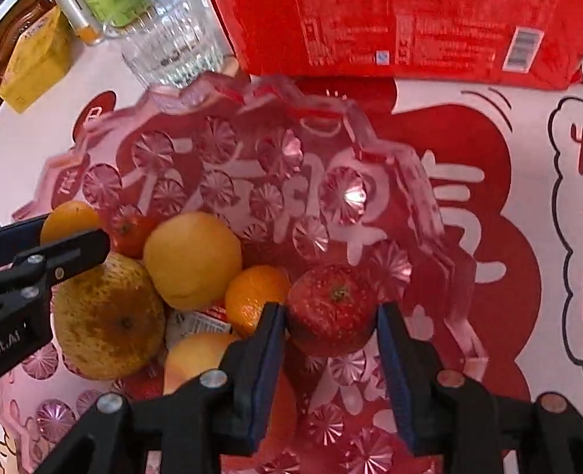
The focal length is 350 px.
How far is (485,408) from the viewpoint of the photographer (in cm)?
6.3

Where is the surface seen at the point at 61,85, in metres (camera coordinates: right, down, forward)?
(-0.293, -0.180, 0.337)

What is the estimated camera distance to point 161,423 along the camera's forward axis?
72 millimetres

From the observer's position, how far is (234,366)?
0.09m

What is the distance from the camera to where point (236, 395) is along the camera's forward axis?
77mm

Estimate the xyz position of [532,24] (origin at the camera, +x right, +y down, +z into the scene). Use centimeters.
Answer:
(14.5, -13.1, 14.8)

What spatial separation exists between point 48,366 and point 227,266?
141 mm

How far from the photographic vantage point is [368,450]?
123 mm

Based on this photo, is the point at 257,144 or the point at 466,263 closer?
the point at 466,263

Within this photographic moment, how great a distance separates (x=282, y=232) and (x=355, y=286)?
8.4cm

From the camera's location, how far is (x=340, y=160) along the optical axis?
6.26 inches

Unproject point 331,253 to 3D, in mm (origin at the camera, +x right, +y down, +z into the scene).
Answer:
(20, 8, 177)

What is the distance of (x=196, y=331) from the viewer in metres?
0.20

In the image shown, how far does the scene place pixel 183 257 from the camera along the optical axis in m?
0.16

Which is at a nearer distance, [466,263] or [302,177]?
[466,263]

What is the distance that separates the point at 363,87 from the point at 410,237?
0.15m

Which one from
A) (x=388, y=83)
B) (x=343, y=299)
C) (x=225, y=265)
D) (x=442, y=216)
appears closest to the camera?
(x=343, y=299)

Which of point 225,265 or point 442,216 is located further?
point 442,216

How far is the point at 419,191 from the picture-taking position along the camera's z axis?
0.13 metres

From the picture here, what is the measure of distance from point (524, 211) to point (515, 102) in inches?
3.53

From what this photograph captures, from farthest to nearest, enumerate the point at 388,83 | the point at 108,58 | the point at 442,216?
the point at 108,58, the point at 388,83, the point at 442,216

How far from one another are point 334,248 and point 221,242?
0.06 m

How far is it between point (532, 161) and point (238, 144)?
0.622 ft
